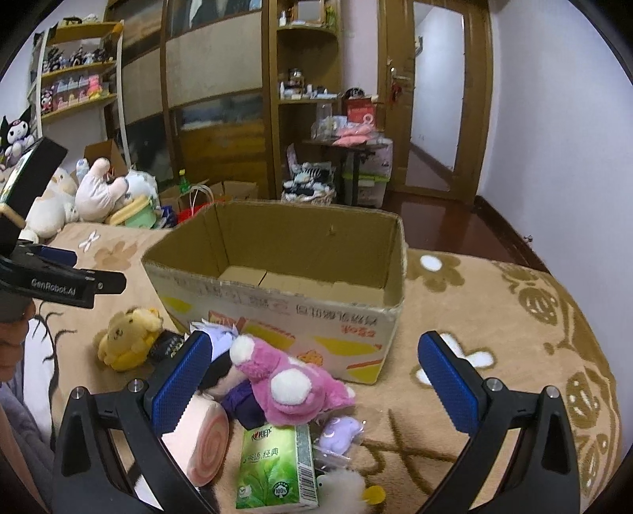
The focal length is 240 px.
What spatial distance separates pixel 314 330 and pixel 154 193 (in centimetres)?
110.4

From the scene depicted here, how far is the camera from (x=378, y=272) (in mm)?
301

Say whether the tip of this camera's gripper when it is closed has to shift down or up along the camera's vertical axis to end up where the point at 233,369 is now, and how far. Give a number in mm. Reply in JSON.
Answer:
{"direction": "down", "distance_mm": 53}

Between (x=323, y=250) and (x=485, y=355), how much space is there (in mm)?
238

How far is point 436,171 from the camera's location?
1.699 meters

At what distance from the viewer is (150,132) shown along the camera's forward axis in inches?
49.37

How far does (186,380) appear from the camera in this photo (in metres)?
0.076

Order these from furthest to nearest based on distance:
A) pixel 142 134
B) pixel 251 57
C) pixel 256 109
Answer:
pixel 142 134 → pixel 256 109 → pixel 251 57

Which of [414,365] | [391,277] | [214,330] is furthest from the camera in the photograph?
[391,277]

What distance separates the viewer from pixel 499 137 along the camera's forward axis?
1.291m

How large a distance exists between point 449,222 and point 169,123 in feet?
6.407

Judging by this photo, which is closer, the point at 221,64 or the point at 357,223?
the point at 357,223

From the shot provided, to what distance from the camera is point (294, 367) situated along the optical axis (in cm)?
13.7

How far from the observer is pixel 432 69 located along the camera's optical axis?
47.99 inches

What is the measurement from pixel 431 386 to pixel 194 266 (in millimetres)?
307

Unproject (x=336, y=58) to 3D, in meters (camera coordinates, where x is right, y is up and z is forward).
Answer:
(0.118, 1.171, 1.037)

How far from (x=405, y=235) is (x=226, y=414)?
134.4 cm

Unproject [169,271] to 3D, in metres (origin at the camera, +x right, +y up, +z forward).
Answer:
(-0.129, -0.008, 0.188)

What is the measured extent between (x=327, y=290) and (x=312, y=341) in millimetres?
135

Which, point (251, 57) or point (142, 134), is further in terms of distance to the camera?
point (142, 134)

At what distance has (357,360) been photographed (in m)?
0.190

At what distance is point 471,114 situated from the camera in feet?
4.336

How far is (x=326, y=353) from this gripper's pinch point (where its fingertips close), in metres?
0.076

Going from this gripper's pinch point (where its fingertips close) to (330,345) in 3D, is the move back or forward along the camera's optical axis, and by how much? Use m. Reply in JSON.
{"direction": "forward", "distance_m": 0.056}

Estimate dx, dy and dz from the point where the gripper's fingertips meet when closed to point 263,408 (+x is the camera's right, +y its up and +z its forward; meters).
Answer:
(-0.035, -0.059, 0.008)

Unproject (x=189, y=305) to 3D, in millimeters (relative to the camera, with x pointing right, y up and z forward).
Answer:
(-122, -42, 213)

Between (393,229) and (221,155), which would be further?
(221,155)
